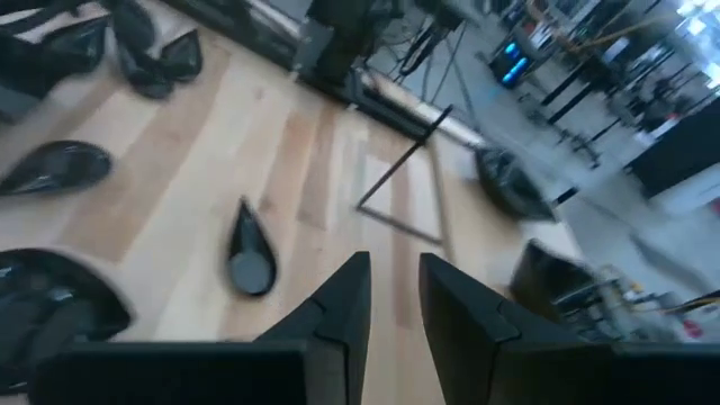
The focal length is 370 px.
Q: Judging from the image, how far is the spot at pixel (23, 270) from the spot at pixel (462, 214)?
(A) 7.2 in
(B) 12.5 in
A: (B)
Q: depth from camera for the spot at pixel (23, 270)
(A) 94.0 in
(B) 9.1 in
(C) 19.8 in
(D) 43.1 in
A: (B)
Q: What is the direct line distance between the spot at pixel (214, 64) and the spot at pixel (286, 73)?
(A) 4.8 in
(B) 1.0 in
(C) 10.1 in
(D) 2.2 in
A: (A)
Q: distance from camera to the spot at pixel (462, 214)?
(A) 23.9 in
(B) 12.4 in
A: (B)
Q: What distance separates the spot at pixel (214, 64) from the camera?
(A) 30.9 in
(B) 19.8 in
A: (B)
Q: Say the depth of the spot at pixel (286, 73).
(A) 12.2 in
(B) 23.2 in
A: (B)
